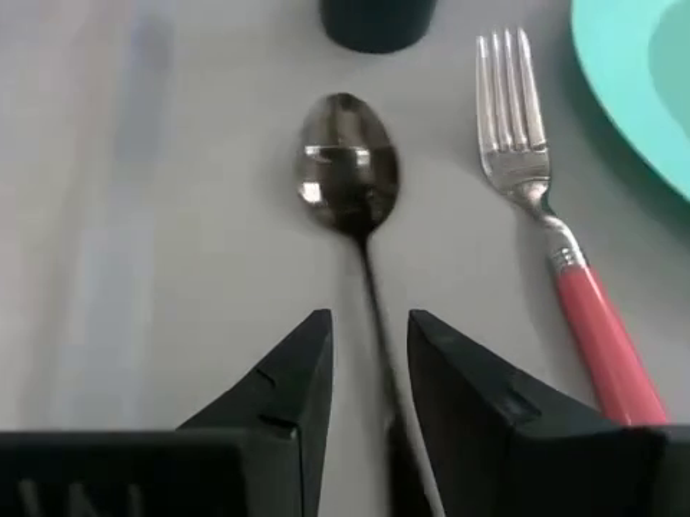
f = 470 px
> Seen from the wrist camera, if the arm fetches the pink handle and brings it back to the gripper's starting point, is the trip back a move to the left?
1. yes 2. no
1. yes
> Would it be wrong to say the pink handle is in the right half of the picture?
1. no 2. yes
1. no
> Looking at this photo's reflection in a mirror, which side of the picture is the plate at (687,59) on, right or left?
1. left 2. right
1. left
